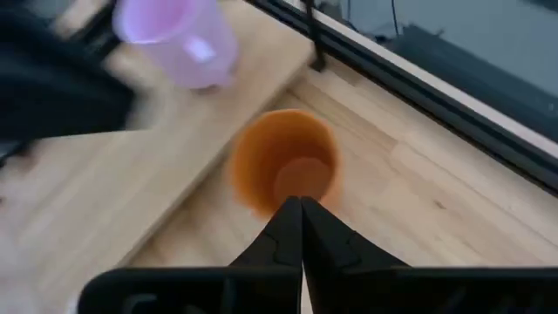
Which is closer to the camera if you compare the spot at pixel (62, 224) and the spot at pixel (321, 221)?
spot at pixel (321, 221)
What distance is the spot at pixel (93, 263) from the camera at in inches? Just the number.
12
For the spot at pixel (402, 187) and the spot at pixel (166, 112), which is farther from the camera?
spot at pixel (166, 112)
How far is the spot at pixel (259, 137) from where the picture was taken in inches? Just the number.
10
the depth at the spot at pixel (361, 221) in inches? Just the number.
11
